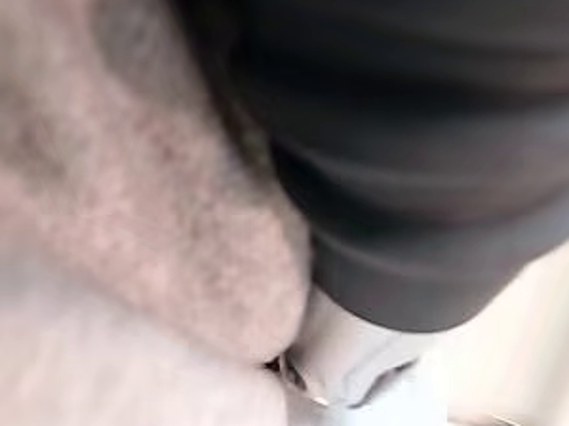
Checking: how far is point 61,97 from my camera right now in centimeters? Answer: 6.2 centimeters.
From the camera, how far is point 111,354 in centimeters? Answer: 7.2 centimeters.
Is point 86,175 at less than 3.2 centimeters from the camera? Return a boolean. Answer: False
